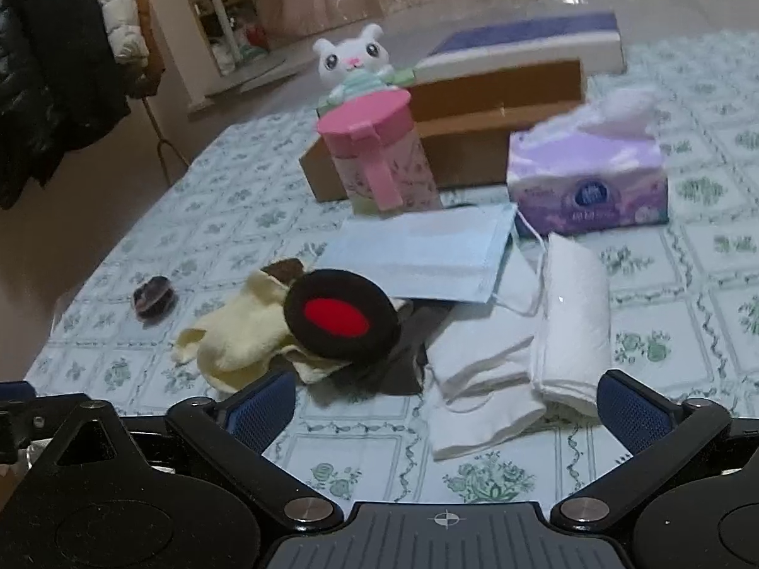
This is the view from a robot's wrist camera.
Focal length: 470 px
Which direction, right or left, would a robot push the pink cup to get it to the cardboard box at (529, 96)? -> right
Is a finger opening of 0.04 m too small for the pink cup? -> yes
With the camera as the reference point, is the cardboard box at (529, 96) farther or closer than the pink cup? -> farther
